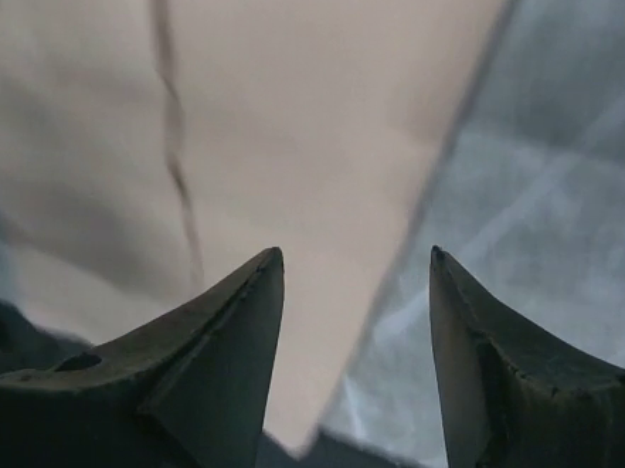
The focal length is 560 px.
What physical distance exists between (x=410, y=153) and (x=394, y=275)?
0.062 m

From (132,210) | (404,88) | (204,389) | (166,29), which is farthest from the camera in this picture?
(132,210)

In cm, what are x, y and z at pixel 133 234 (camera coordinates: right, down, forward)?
(-8.8, 0.0, 28.8)

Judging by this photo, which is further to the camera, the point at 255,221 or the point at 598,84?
the point at 255,221

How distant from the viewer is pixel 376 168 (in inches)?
7.92

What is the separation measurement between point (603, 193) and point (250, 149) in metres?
0.130

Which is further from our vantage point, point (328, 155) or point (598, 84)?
point (328, 155)

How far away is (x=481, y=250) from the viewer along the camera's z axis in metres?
0.206

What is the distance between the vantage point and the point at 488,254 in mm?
205

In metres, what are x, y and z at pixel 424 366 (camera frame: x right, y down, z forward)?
(0.053, 0.063, 0.264)

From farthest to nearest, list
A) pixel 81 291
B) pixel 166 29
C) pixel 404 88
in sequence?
pixel 81 291
pixel 166 29
pixel 404 88

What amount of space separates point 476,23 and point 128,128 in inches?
6.01

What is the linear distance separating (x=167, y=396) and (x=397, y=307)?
18.1cm

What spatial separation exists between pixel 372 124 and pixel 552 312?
0.337 ft

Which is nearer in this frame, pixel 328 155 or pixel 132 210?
pixel 328 155

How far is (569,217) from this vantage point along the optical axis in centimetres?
18.1

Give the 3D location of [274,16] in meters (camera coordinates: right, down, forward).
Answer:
(-0.012, -0.071, 0.178)

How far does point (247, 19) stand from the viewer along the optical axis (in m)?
0.183

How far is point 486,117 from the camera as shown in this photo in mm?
170

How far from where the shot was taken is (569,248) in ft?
0.621

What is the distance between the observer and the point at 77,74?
0.231 m

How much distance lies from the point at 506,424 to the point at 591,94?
125 millimetres

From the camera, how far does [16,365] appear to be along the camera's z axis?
1.412 feet
